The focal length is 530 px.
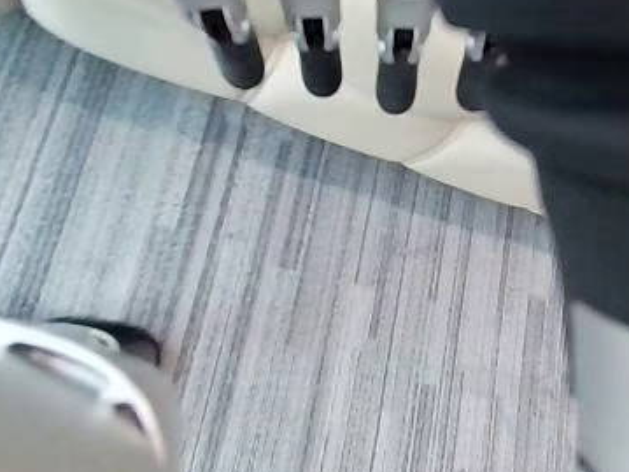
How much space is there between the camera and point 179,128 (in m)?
0.607

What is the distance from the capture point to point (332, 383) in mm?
625

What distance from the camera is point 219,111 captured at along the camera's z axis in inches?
24.31

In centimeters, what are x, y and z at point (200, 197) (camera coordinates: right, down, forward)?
(-12.3, -4.4, 60.4)

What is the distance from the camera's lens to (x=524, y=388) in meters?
0.702

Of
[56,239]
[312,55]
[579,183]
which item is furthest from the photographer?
[56,239]

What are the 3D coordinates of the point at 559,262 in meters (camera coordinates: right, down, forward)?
(0.034, 0.004, 0.070)

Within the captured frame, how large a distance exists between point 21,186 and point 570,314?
1.973 feet

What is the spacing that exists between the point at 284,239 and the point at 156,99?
0.210m

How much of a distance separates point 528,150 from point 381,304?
597mm

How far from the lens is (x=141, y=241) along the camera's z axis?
1.932 feet

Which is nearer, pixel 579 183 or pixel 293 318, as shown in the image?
pixel 579 183

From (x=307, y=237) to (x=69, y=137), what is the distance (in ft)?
0.888

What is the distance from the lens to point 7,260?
0.568 m

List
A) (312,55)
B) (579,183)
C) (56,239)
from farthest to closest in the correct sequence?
(56,239) → (312,55) → (579,183)

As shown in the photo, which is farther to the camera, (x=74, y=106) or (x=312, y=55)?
(x=74, y=106)

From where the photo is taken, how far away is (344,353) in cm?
63.1

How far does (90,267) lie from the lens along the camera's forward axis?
57.8 cm

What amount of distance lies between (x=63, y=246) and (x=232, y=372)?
214 mm

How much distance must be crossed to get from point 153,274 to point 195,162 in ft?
0.419

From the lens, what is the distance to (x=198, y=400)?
0.586m

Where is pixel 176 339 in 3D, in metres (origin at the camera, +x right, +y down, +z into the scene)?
(-0.141, 0.105, 0.587)
